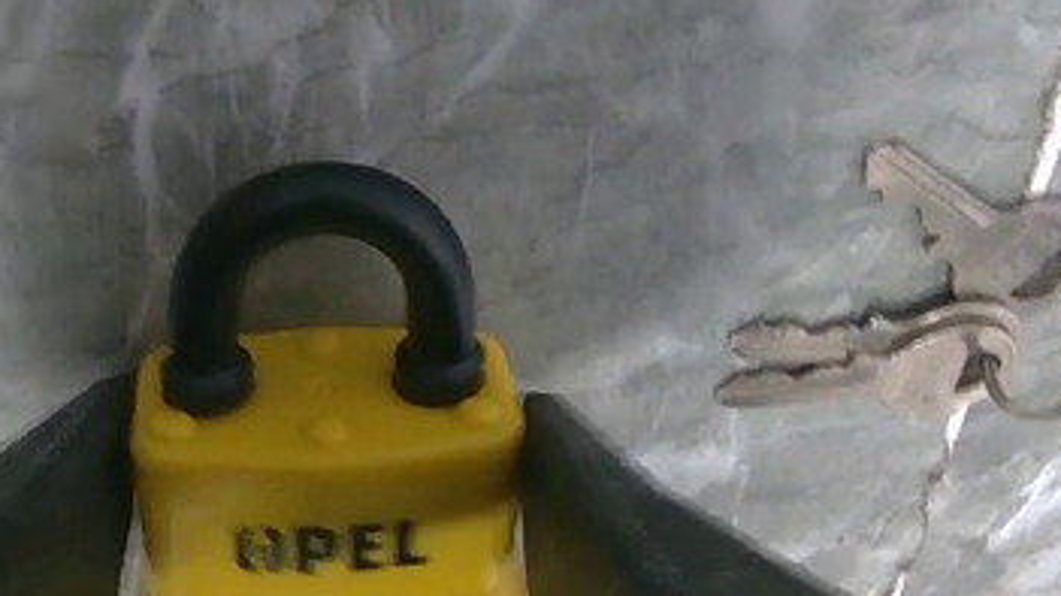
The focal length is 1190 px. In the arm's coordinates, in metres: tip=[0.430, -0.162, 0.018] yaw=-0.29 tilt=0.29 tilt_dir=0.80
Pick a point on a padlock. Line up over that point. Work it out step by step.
Padlock: at (324, 473)
Where the gripper would land: (330, 408)
Error right in the image ≈ -0.003 m
Error up in the image ≈ 0.009 m (as if seen from straight overhead; perspective puts the point's pixel below the landing spot)
Image right, in the arm's axes = (cos(yaw), sin(yaw)) = (cos(-0.29), sin(-0.29)) = (0.958, -0.286)
Image up, in the arm's axes = (-sin(yaw), cos(yaw)) = (0.286, 0.958)
Move = error right × image right + error up × image up = -0.003 × (0.958, -0.286) + 0.009 × (0.286, 0.958) = (0.000, 0.009) m
New position = tip + move = (0.430, -0.162) + (0.000, 0.009) = (0.430, -0.153) m
Length of the move = √(0.000² + 0.009²) = 0.009 m
Already lined up (within 0.02 m)? 0.009 < 0.02, so yes
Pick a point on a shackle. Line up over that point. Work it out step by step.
Shackle: at (324, 198)
Where the gripper would land: (330, 408)
Error right in the image ≈ 0.000 m
Error up in the image ≈ 0.036 m
Image right, in the arm's axes = (cos(yaw), sin(yaw)) = (cos(-0.29), sin(-0.29)) = (0.958, -0.286)
Image up, in the arm's axes = (-sin(yaw), cos(yaw)) = (0.286, 0.958)
Move = error right × image right + error up × image up = 0.000 × (0.958, -0.286) + 0.036 × (0.286, 0.958) = (0.010, 0.034) m
New position = tip + move = (0.430, -0.162) + (0.010, 0.034) = (0.440, -0.128) m
Length of the move = √(0.010² + 0.034²) = 0.035 m
Already lined up (within 0.02 m)? 0.035 ≥ 0.02, so no
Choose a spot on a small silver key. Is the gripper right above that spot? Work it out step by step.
Small silver key: at (914, 367)
Where the gripper would land: (330, 408)
Error right in the image ≈ 0.083 m
Error up in the image ≈ -0.005 m (as if seen from straight overhead; perspective puts the point's pixel above the landing spot)
Image right, in the arm's axes = (cos(yaw), sin(yaw)) = (cos(-0.29), sin(-0.29)) = (0.958, -0.286)
Image up, in the arm's axes = (-sin(yaw), cos(yaw)) = (0.286, 0.958)
Move = error right × image right + error up × image up = 0.083 × (0.958, -0.286) + (-0.005) × (0.286, 0.958) = (0.078, -0.029) m
New position = tip + move = (0.430, -0.162) + (0.078, -0.029) = (0.508, -0.191) m
Length of the move = √(0.078² + (-0.029)²) = 0.083 m
Lined up (within 0.02 m)? 0.083 ≥ 0.02, so no
